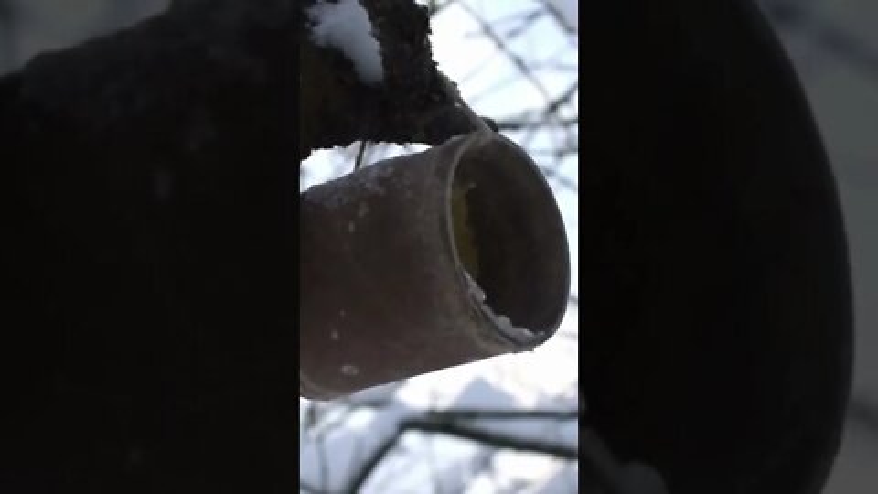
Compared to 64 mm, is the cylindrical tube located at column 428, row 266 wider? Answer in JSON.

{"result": true}

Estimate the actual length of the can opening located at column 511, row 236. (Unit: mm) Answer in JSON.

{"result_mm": 100}

